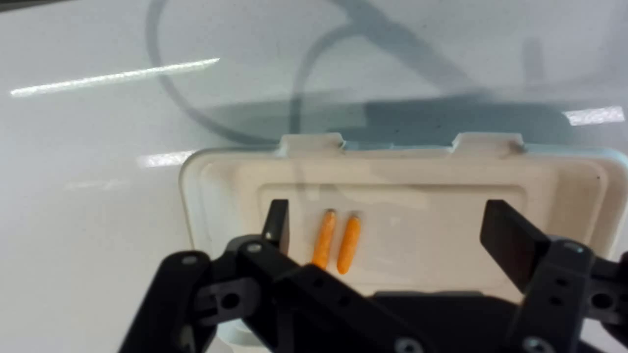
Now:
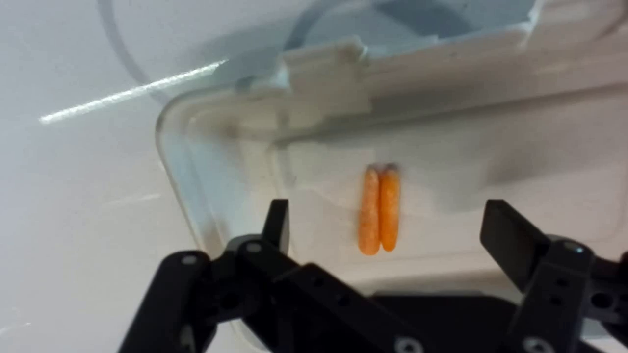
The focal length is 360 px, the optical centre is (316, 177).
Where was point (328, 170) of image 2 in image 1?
[304, 210]
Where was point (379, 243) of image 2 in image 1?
[336, 266]
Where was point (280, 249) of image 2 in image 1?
on the gripper
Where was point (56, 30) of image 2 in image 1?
[110, 87]
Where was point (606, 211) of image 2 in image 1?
hidden
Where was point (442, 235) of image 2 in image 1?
[384, 265]
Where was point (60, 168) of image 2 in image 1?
[92, 182]
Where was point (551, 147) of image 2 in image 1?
[463, 214]
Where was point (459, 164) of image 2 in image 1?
[399, 217]
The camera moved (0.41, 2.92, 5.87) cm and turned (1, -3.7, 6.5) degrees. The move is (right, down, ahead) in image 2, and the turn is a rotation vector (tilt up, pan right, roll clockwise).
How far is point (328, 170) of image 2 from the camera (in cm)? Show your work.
Match in image 1: (304, 210)
Lens distortion: small
Without the rotation = (304, 210) rotated by (-1, 3.7, -6.5) degrees = (331, 216)
Parallax in y = 216 − 170 = 46 px
Pixels from centre = 216 − 177 = 39 px
Depth = (focal length × move down − pixels from centre × move ahead) ÷ parallax = (360 × 2.92 − 39 × 5.87) ÷ 46 = (1051.2 − 228.93) ÷ 46 = 822.27 ÷ 46 = 17.9 cm
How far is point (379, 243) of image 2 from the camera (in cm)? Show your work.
Match in image 1: (336, 266)
Lens distortion: small
Without the rotation = (336, 266) rotated by (-1, 3.7, -6.5) degrees = (370, 269)
Parallax in y = 269 − 243 = 26 px
Pixels from centre = 269 − 177 = 92 px
Depth = (focal length × move down − pixels from centre × move ahead) ÷ parallax = (360 × 2.92 − 92 × 5.87) ÷ 26 = (1051.2 − 540.04) ÷ 26 = 511.16 ÷ 26 = 19.7 cm
